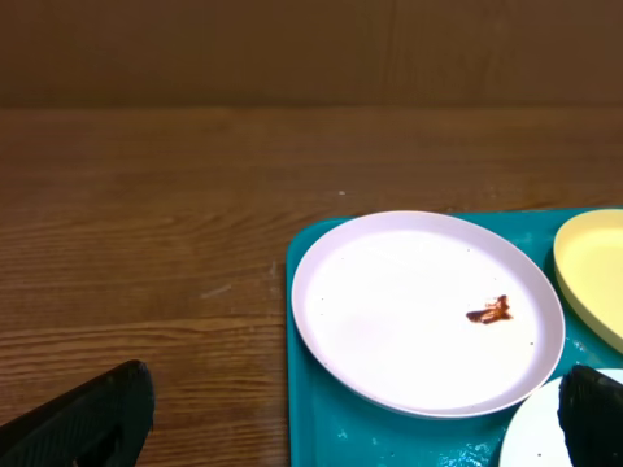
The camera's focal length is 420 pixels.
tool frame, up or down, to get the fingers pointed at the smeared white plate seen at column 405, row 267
down
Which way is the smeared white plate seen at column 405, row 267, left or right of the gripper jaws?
right
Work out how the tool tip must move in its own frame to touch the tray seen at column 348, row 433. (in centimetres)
0.4 to the left, 13.4 down, 9.3 forward
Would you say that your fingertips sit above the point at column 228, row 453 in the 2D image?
yes
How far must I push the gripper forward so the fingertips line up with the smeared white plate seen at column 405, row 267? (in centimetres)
22.2
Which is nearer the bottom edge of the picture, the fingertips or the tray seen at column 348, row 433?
the tray seen at column 348, row 433
